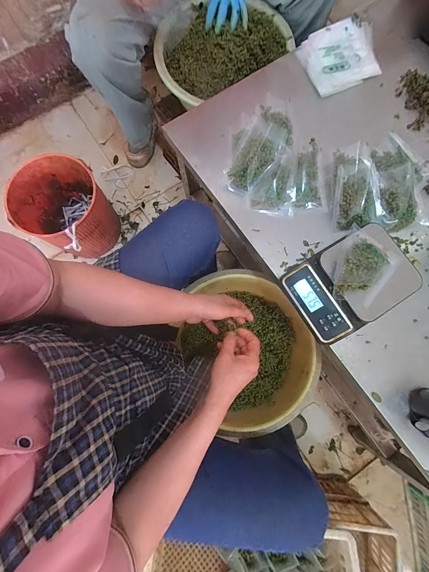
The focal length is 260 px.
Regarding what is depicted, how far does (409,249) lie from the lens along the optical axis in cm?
53.4

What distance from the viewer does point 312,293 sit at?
0.477 m

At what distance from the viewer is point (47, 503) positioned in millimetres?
198

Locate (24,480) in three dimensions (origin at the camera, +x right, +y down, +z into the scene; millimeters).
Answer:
(-140, 143, 190)

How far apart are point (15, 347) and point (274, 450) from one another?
0.448 m

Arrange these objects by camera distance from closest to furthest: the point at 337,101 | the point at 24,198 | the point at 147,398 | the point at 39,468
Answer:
the point at 39,468
the point at 147,398
the point at 337,101
the point at 24,198

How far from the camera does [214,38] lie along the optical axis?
0.705 meters

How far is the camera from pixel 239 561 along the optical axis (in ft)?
1.951

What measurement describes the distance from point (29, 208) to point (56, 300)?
658 mm

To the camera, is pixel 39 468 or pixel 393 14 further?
pixel 393 14

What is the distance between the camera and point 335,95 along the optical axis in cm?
59.6

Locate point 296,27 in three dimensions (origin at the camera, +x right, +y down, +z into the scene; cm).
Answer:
(24.9, -79.0, 78.4)

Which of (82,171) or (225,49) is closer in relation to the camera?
(225,49)

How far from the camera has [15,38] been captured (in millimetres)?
917

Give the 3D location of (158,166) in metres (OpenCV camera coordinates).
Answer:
(-0.233, -0.498, 1.072)

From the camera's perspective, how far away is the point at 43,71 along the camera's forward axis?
3.364 feet

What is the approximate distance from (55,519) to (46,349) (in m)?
0.130

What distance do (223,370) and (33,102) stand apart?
4.524ft

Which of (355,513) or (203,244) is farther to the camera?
(355,513)

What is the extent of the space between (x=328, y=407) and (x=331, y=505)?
0.916 ft

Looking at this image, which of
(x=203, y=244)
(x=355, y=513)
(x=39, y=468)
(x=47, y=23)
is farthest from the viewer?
(x=47, y=23)

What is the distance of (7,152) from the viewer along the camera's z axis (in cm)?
108.3

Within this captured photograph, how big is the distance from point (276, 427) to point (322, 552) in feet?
0.981
